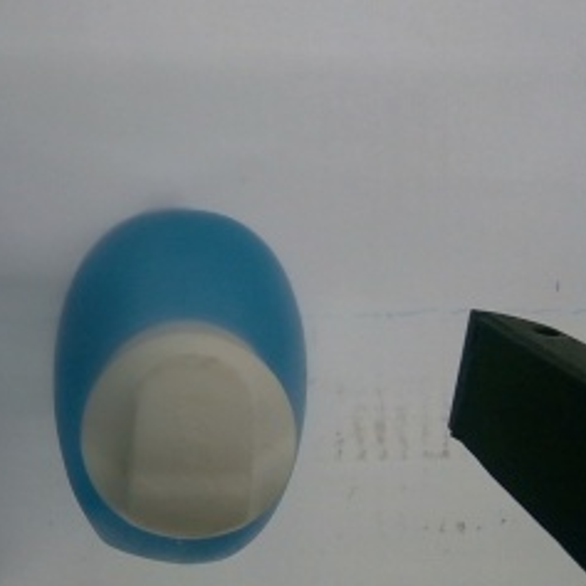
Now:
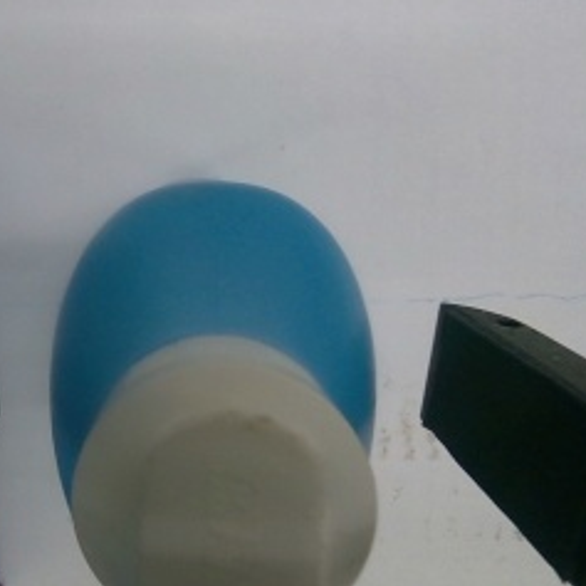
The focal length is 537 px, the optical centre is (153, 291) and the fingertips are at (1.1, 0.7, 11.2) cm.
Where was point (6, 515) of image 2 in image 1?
out of view
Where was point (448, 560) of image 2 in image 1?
[401, 551]
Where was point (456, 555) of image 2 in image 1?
[408, 546]
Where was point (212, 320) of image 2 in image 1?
[180, 309]
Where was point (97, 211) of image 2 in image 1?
[80, 239]
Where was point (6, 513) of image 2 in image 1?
out of view
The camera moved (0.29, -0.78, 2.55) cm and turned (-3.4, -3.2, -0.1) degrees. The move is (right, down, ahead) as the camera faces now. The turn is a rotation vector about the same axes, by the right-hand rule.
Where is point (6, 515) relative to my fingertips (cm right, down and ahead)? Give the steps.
Match in image 1: out of view, so can't triangulate
Depth by eye ~ 26.9 cm
Right of the camera = (x - centre x) * depth / focal length = (6 - 153) * 26.9 / 537 = -7.4 cm
Down from the camera = (y - centre y) * depth / focal length = (515 - 291) * 26.9 / 537 = 11.2 cm
Offset = (right, down, depth) - fingertips = (-7.4, 11.2, 26.9) - (1.1, 0.7, 11.2) = (-8.5, 10.5, 15.7) cm
Is that point where the fingertips would close? no
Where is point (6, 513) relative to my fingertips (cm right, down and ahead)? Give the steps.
Match in image 1: out of view, so can't triangulate
Depth by eye ~ 26.9 cm
Right of the camera = (x - centre x) * depth / focal length = (6 - 153) * 26.9 / 537 = -7.4 cm
Down from the camera = (y - centre y) * depth / focal length = (513 - 291) * 26.9 / 537 = 11.1 cm
Offset = (right, down, depth) - fingertips = (-7.4, 11.1, 26.9) - (1.1, 0.7, 11.2) = (-8.5, 10.4, 15.7) cm
Is that point where the fingertips would close? no
